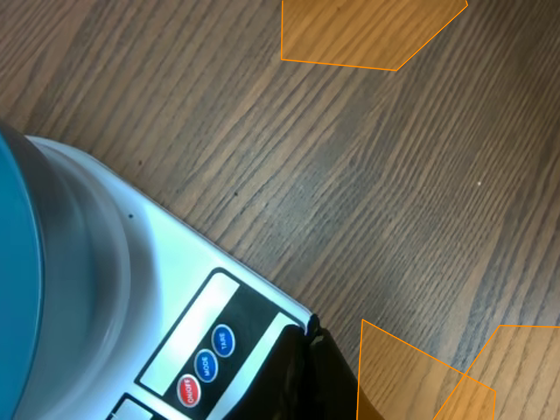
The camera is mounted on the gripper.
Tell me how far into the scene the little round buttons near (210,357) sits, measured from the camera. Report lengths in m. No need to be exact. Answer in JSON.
{"estimate_m": 0.19}
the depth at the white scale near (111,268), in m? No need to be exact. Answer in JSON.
{"estimate_m": 0.18}
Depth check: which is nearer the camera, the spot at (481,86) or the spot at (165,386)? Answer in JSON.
{"estimate": "spot at (165,386)"}
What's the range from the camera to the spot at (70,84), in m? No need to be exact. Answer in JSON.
{"estimate_m": 0.24}
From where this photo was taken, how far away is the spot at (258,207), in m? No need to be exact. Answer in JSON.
{"estimate_m": 0.22}
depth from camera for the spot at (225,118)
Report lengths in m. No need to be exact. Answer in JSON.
{"estimate_m": 0.22}
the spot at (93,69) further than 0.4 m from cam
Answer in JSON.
{"estimate": false}
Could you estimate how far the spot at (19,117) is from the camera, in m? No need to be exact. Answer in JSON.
{"estimate_m": 0.23}
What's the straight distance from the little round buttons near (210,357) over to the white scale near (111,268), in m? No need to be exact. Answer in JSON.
{"estimate_m": 0.06}
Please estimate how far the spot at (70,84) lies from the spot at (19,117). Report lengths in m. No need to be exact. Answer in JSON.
{"estimate_m": 0.04}
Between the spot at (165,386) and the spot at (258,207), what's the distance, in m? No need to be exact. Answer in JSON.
{"estimate_m": 0.10}
